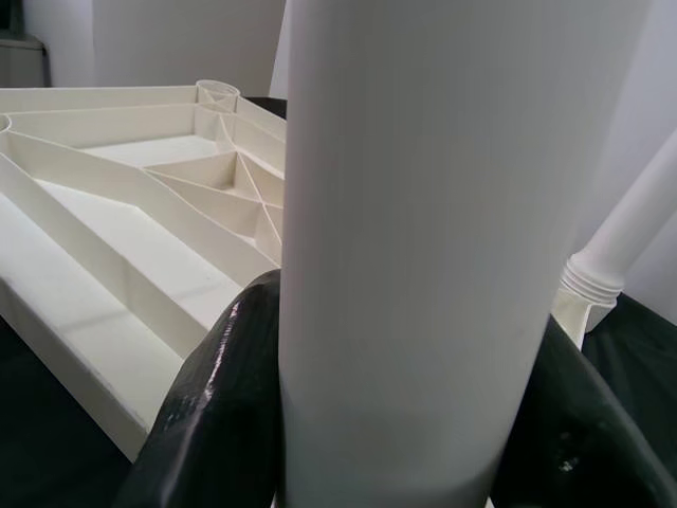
**Can you measure the spot at [633, 338] to the spot at [262, 336]?
1. 4.9 inches
2. 14.8 inches
3. 8.5 inches**
2

**Farther one, the spot at [135, 31] or the spot at [633, 338]?
1. the spot at [135, 31]
2. the spot at [633, 338]**
1

**From this vantage point, how far off is the spot at [488, 395]?
1. 0.5 inches
2. 2.1 inches
3. 1.0 inches**
2

**I wonder if the spot at [262, 336] is further away from the camera than the spot at [219, 174].
1. No
2. Yes**
1

**How far do you reckon the spot at [172, 166] is from the spot at [609, 225]?
1. 26.0 inches
2. 13.6 inches
3. 7.1 inches**
2

